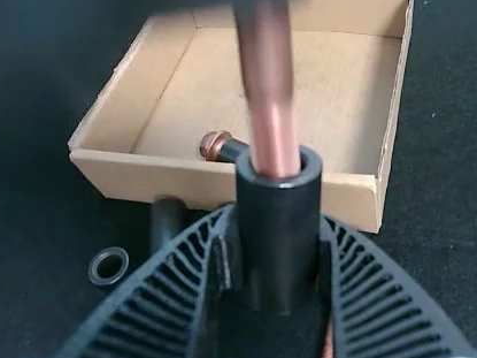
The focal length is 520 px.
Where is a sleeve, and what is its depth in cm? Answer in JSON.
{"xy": [277, 196], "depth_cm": 10.9}
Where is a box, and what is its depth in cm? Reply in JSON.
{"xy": [368, 185], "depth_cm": 23.2}
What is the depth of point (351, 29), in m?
0.338
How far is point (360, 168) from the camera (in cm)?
27.2
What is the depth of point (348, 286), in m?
0.102
